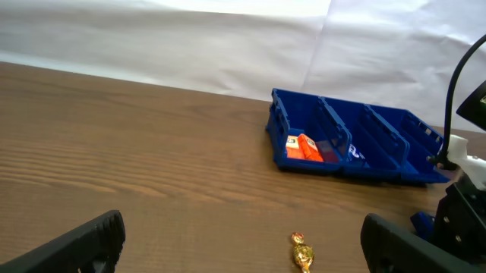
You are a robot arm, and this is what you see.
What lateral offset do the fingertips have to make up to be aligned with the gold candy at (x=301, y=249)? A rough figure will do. right by 6 cm
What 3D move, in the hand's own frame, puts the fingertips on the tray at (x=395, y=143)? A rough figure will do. right by 24 cm, then down by 11 cm, then forward by 30 cm
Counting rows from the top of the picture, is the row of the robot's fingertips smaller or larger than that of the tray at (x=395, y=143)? larger
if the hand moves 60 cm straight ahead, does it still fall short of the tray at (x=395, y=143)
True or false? false
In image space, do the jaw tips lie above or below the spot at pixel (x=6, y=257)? above
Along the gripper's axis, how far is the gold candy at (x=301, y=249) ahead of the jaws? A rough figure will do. 12 cm
